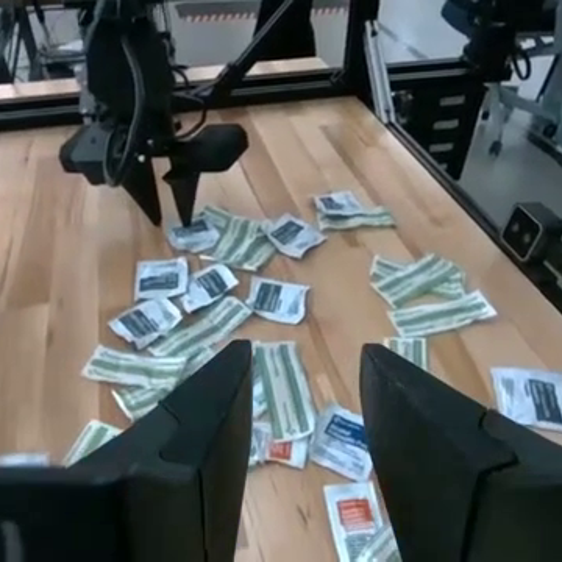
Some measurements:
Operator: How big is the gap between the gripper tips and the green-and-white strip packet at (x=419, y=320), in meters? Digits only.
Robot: 0.355
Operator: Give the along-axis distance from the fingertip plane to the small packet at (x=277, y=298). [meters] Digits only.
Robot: 0.332
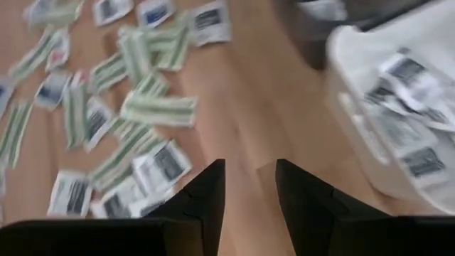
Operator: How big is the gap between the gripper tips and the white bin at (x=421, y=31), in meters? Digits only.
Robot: 0.219
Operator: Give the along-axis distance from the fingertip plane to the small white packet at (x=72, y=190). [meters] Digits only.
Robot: 0.119
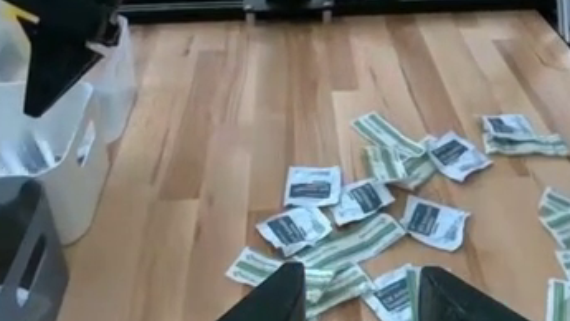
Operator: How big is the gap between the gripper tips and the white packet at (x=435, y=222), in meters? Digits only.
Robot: 0.353
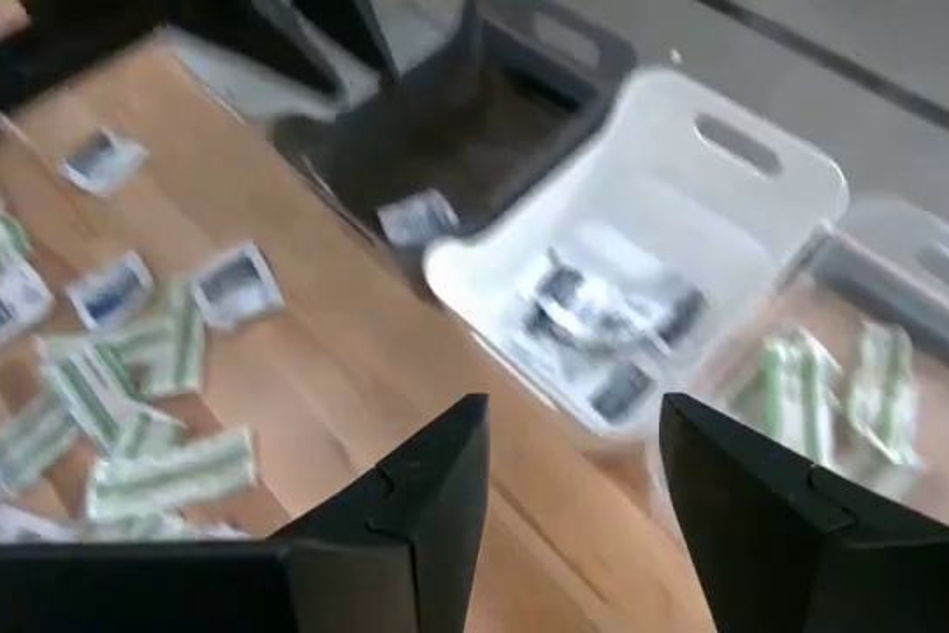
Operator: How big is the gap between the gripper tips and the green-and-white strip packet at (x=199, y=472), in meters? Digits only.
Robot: 0.292
